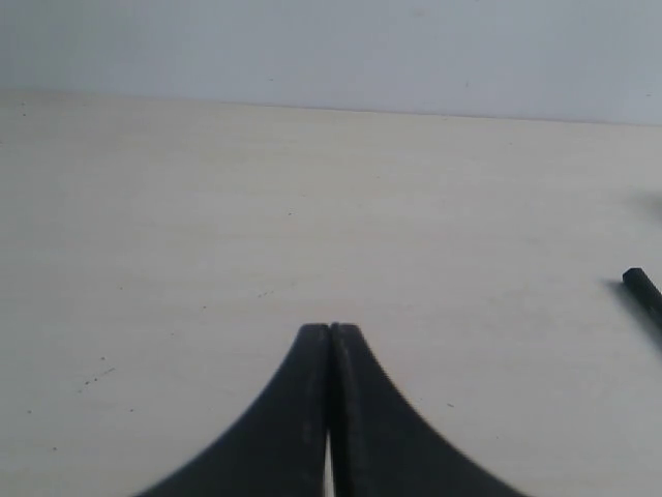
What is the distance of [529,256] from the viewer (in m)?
0.440

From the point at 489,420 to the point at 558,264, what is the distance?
18.1 centimetres

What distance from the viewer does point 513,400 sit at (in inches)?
12.56

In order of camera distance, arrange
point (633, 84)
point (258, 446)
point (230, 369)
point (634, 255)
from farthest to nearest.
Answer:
1. point (633, 84)
2. point (634, 255)
3. point (230, 369)
4. point (258, 446)

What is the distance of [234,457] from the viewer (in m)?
0.066

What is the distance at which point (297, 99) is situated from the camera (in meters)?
0.664

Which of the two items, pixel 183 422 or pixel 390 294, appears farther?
pixel 390 294

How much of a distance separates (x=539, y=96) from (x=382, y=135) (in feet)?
0.744

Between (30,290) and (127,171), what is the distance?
0.561 feet

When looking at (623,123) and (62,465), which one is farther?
(623,123)

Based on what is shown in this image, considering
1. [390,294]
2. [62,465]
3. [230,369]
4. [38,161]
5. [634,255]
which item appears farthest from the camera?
[38,161]

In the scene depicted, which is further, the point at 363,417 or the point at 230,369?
the point at 230,369

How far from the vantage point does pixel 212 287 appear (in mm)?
381

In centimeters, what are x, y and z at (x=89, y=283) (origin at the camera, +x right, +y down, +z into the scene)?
(-17.5, 4.2, 37.5)

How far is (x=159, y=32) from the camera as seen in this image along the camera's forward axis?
0.608m

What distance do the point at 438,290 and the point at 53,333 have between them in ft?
0.892

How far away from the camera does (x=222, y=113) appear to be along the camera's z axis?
0.634m

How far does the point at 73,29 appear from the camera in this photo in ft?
1.980

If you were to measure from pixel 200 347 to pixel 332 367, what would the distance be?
26.0cm

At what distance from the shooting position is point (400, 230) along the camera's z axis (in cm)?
45.6

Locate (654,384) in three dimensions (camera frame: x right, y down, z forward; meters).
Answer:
(0.213, 0.104, 0.337)

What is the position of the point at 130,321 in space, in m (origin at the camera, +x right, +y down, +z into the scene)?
(-0.135, 0.065, 0.348)

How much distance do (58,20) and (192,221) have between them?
1.118 feet
